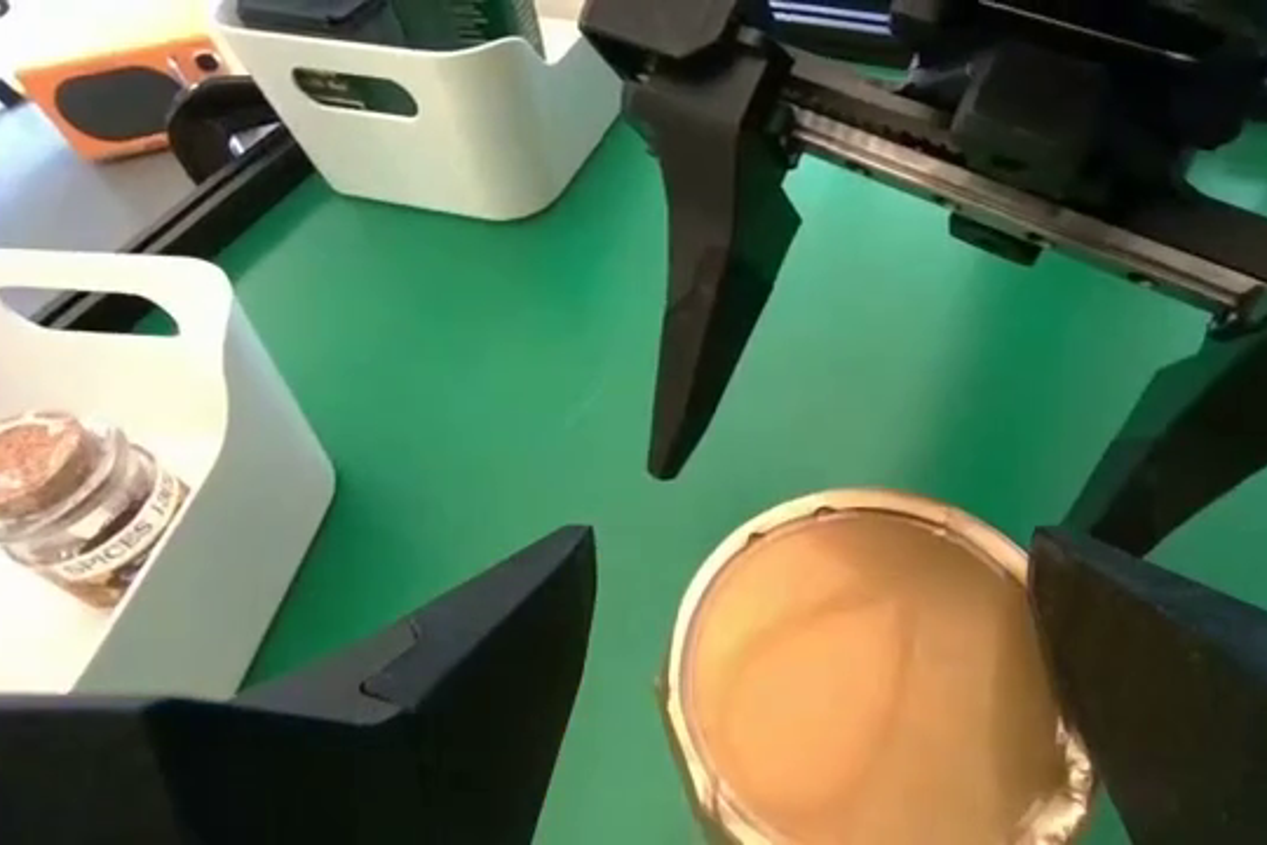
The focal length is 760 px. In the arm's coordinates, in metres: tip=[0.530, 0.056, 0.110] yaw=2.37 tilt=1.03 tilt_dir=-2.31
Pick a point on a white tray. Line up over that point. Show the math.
White tray: pixel (249, 458)
Going straight down, the gripper lands at: (791, 594)
Offset right in the picture ≈ -0.145 m
Offset up in the picture ≈ 0.071 m
Picture right, in the arm's axes = (cos(yaw), sin(yaw)) = (cos(2.37), sin(2.37)) = (-0.717, 0.697)
Picture up, in the arm's axes = (-sin(yaw), cos(yaw)) = (-0.697, -0.717)
Move = offset right × picture right + offset up × picture up = -0.145 × (-0.717, 0.697) + 0.071 × (-0.697, -0.717) = (0.054, -0.152) m
New position = tip + move = (0.530, 0.056) + (0.054, -0.152) = (0.584, -0.096) m
Distance to move = √(0.054² + (-0.152)²) = 0.161 m
Lined up already (within 0.02 m)? 0.161 ≥ 0.02, so no
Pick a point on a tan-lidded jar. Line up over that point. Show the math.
Tan-lidded jar: pixel (869, 731)
Going straight down, the gripper lands at: (791, 594)
Offset right in the picture ≈ 0.010 m
Offset up in the picture ≈ -0.020 m
Picture right, in the arm's axes = (cos(yaw), sin(yaw)) = (cos(2.37), sin(2.37)) = (-0.717, 0.697)
Picture up, in the arm's axes = (-sin(yaw), cos(yaw)) = (-0.697, -0.717)
Move = offset right × picture right + offset up × picture up = 0.010 × (-0.717, 0.697) + (-0.020) × (-0.697, -0.717) = (0.007, 0.021) m
New position = tip + move = (0.530, 0.056) + (0.007, 0.021) = (0.537, 0.077) m
Distance to move = √(0.007² + 0.021²) = 0.022 m
Lined up already (within 0.02 m)? 0.022 ≥ 0.02, so no
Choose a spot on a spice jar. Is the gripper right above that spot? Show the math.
Spice jar: pixel (71, 494)
Going straight down, the gripper lands at: (791, 594)
Offset right in the picture ≈ -0.182 m
Offset up in the picture ≈ 0.057 m
Picture right, in the arm's axes = (cos(yaw), sin(yaw)) = (cos(2.37), sin(2.37)) = (-0.717, 0.697)
Picture up, in the arm's axes = (-sin(yaw), cos(yaw)) = (-0.697, -0.717)
Move = offset right × picture right + offset up × picture up = -0.182 × (-0.717, 0.697) + 0.057 × (-0.697, -0.717) = (0.091, -0.168) m
New position = tip + move = (0.530, 0.056) + (0.091, -0.168) = (0.621, -0.112) m
Distance to move = √(0.091² + (-0.168)²) = 0.191 m
Lined up (within 0.02 m)? 0.191 ≥ 0.02, so no
